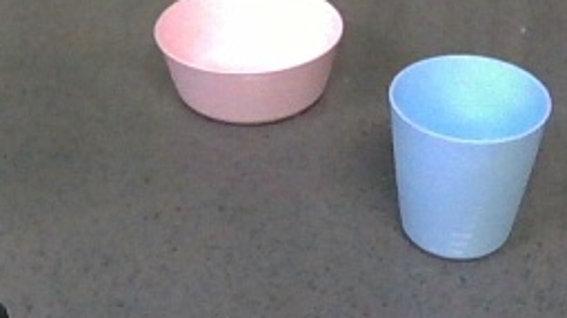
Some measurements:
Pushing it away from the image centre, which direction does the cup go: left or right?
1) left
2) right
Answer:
2
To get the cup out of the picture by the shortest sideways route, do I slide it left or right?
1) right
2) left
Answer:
1
